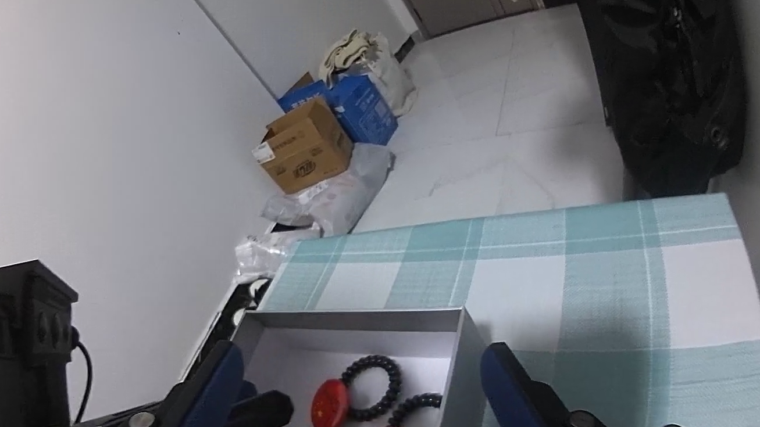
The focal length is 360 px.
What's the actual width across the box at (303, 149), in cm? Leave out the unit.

29

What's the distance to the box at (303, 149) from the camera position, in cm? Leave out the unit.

111

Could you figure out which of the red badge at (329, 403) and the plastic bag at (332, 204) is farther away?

plastic bag

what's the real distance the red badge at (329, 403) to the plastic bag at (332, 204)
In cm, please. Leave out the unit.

90

